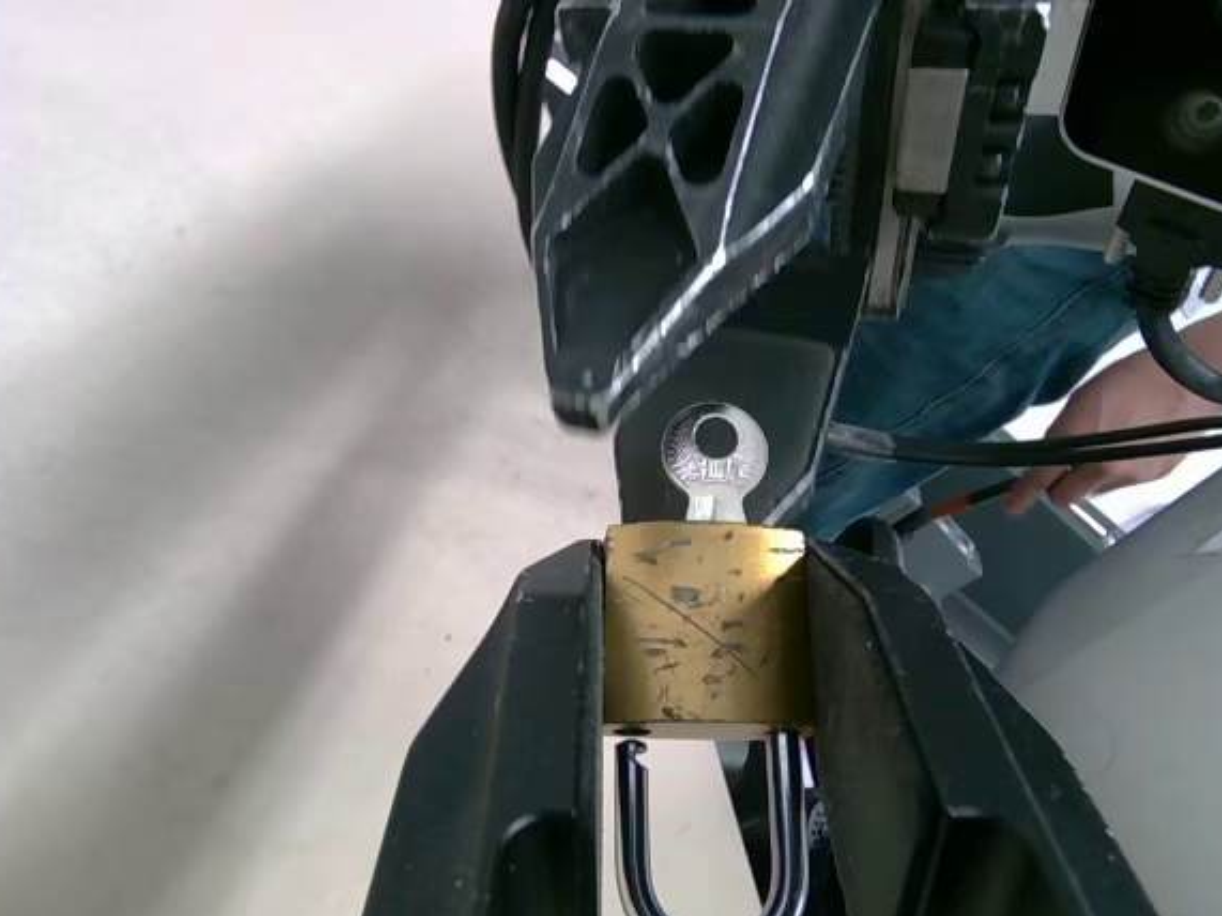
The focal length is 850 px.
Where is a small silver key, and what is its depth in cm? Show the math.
Location: (715, 482)
Edges: (664, 462), (767, 462)
Size in pixels = 767 - 664 = 103 px
True size ≈ 1.4 cm
Depth = focal length × true size / size in pixels = 850 × 1.4 / 103 = 11.6 cm
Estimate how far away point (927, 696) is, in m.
0.066
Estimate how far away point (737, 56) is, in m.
0.072
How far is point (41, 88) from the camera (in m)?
0.229
